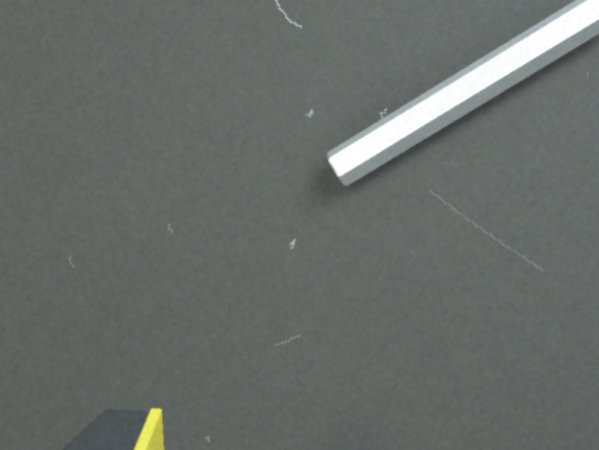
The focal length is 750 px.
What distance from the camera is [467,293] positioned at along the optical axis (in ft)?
0.546

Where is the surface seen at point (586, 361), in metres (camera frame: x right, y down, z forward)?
(0.062, 0.030, 0.161)

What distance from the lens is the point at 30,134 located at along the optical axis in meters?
0.187

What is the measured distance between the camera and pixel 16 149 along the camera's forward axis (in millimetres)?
188

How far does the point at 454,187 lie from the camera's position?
16.8cm

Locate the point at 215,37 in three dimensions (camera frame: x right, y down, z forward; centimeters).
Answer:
(-2.0, -4.5, 18.0)

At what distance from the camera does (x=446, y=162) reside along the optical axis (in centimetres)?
16.9

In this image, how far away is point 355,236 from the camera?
172 mm

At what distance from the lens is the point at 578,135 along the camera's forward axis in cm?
16.4

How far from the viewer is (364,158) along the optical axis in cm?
16.4

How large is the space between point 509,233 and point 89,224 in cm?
9.9

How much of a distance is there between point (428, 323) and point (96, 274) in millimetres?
80

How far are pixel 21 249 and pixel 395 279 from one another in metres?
0.092

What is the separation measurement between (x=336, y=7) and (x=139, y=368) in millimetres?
97

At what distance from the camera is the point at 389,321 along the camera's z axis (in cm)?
16.9

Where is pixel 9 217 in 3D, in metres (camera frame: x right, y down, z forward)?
(-0.072, -0.002, 0.187)
